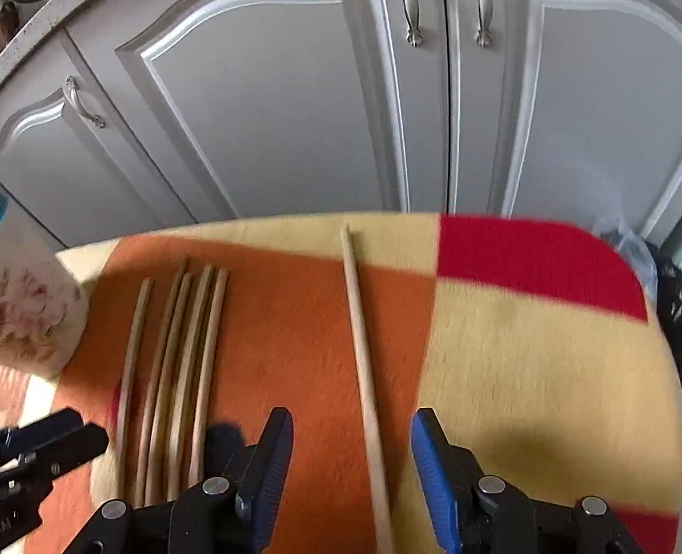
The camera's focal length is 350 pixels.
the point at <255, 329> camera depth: 18.5 cm
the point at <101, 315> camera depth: 22.3 cm
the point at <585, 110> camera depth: 32.2 cm
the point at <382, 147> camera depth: 44.6 cm
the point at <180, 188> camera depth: 54.2 cm
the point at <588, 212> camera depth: 46.2 cm
